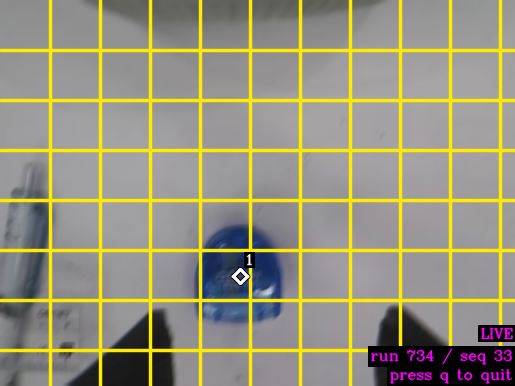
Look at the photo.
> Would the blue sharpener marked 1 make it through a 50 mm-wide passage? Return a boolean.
true
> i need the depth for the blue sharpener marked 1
200 mm
